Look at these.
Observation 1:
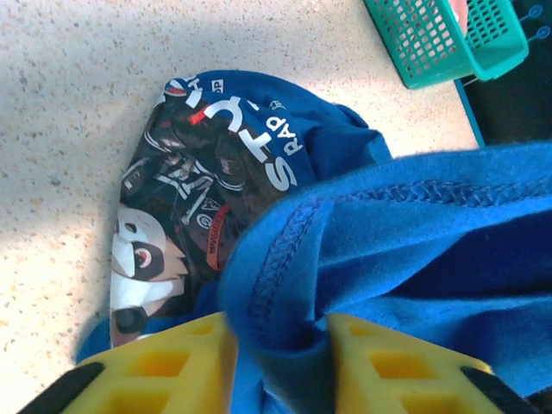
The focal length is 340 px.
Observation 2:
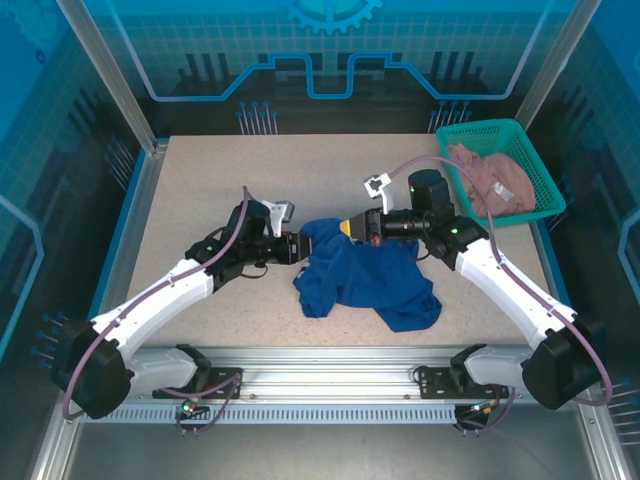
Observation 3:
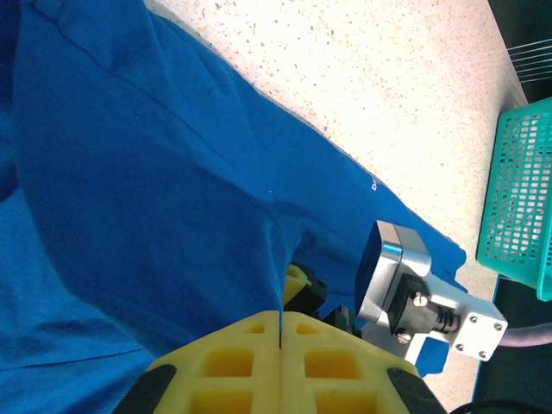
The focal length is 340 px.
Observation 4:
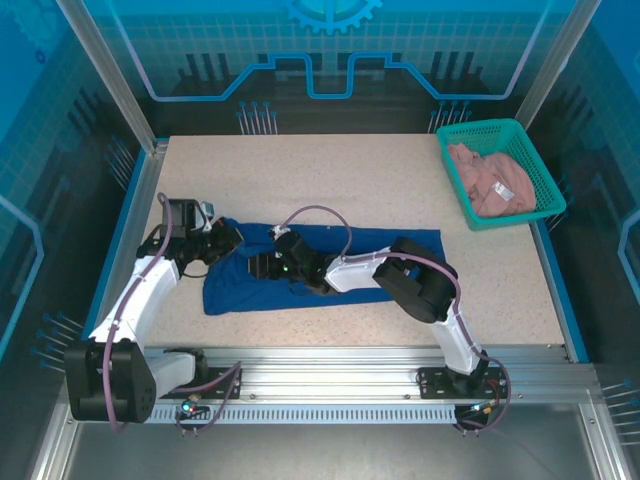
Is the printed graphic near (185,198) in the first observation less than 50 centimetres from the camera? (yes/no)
yes
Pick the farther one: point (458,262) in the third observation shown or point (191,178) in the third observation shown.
point (458,262) in the third observation shown
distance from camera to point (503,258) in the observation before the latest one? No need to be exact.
approximately 57 centimetres
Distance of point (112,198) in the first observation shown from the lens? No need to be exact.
approximately 24 centimetres
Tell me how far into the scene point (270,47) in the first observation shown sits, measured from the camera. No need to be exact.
approximately 36 centimetres
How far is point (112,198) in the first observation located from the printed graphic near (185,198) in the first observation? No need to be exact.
approximately 6 centimetres
